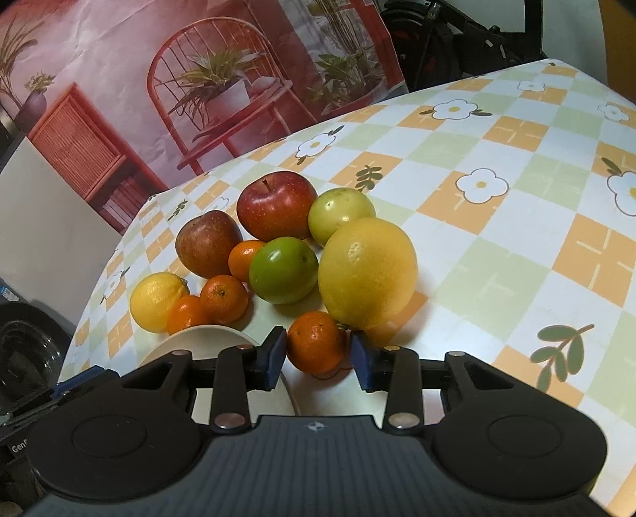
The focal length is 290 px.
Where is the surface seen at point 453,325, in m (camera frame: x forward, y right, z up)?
(0.151, 0.077, -0.035)

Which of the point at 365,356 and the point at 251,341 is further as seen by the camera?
the point at 251,341

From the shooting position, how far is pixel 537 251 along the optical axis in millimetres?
147

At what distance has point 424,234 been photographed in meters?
0.200

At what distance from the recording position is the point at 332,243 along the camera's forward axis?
5.66 inches

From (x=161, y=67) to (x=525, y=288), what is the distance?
93.2 centimetres

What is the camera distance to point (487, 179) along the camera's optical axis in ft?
0.656

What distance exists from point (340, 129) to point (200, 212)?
0.748ft

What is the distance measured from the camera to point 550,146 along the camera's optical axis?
0.608ft

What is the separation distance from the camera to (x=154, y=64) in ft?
1.991

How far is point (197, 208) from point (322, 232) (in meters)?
0.286

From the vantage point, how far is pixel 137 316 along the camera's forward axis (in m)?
0.236

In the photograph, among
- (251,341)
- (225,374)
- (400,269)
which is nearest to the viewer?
(225,374)

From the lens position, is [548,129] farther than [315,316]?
Yes

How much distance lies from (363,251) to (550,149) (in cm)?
21.1

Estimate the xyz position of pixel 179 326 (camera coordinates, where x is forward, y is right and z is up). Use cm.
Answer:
(22.1, -11.2, -5.3)

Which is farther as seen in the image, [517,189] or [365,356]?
[517,189]

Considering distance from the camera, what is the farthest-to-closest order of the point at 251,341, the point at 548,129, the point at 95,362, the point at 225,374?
1. the point at 95,362
2. the point at 548,129
3. the point at 251,341
4. the point at 225,374

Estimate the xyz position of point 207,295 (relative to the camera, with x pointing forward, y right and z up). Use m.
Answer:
(0.217, -0.083, -0.026)

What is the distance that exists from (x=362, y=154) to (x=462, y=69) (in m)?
1.080

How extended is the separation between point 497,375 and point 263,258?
0.521ft

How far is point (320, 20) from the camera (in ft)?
2.578

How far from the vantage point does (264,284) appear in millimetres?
195
